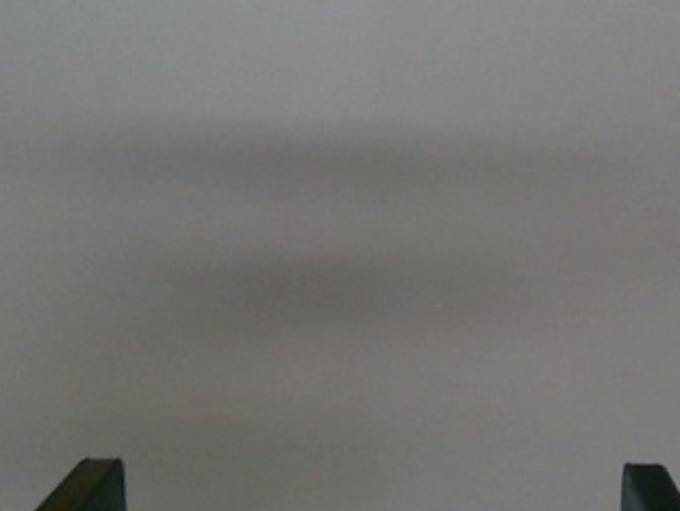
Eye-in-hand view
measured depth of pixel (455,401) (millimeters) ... 613
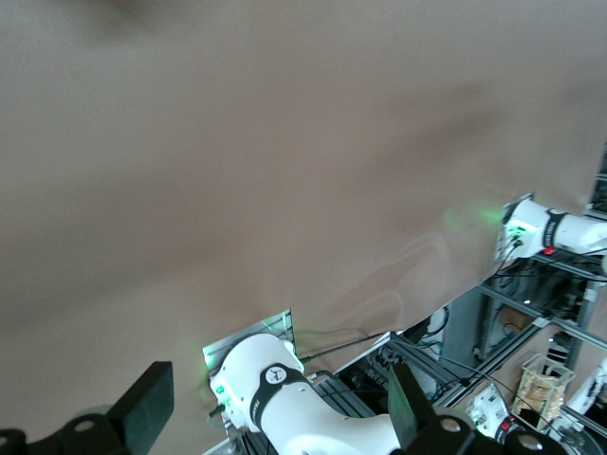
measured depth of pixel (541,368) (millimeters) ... 1955
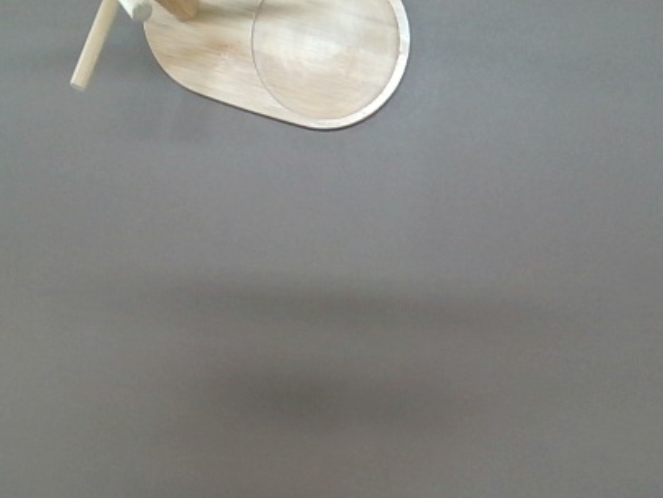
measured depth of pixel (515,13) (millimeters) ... 522
